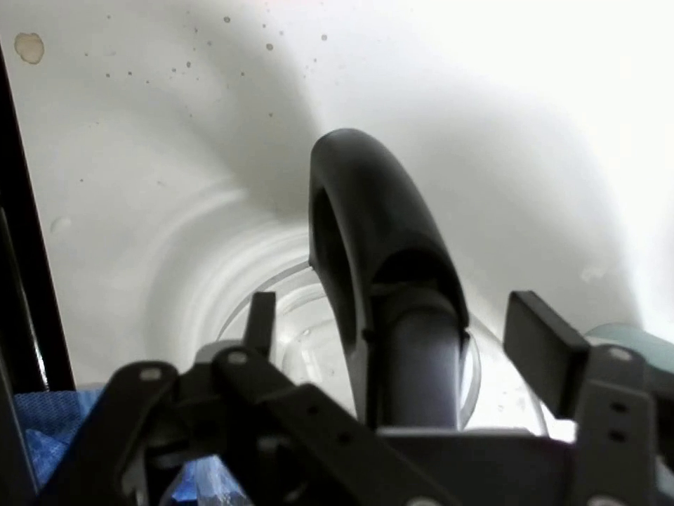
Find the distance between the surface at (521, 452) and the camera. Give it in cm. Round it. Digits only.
9

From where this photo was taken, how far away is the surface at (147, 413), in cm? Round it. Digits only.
10

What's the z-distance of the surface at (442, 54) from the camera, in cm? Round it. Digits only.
25

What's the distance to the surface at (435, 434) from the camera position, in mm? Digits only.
98

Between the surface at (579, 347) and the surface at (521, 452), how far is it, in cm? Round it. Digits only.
5

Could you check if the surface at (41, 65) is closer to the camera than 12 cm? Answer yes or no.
No

